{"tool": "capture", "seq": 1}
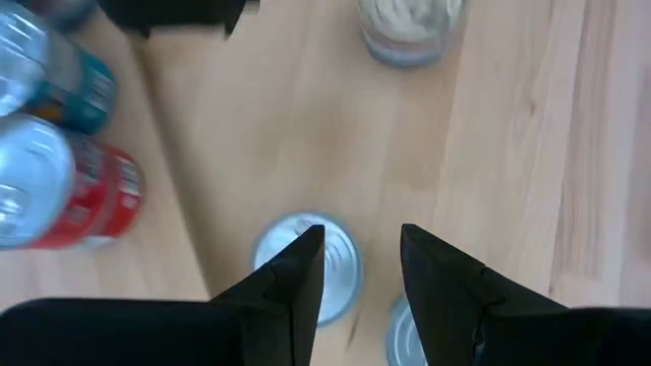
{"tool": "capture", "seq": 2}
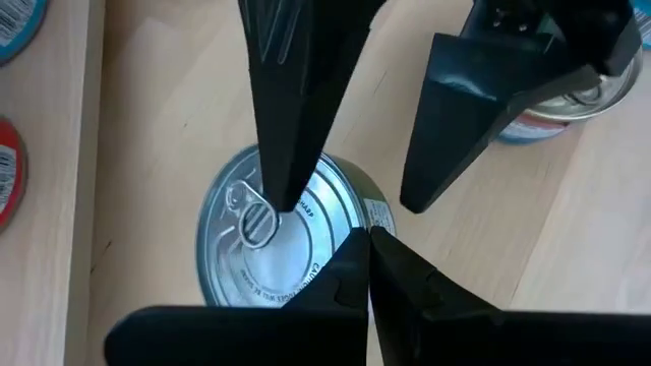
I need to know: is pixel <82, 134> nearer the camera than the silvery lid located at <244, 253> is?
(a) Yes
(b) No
b
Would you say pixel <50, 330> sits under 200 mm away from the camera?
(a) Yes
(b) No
a
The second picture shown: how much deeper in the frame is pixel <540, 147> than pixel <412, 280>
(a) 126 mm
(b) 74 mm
a
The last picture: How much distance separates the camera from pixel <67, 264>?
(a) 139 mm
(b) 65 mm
a
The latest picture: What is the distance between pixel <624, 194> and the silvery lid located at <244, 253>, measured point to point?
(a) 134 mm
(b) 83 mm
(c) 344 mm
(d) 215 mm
d
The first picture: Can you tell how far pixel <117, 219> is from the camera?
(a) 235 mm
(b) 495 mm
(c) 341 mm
a
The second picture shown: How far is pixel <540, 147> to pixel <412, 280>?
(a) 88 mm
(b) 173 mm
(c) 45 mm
b
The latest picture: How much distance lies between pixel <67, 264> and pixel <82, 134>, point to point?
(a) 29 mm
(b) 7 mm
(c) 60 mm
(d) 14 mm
c
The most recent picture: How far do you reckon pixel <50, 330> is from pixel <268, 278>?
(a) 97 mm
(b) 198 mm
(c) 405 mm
a
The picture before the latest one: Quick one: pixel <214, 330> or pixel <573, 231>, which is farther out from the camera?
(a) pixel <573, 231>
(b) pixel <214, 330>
a
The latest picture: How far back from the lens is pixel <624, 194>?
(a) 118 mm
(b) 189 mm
b
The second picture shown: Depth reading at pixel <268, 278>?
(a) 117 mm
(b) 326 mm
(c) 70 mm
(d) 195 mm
a
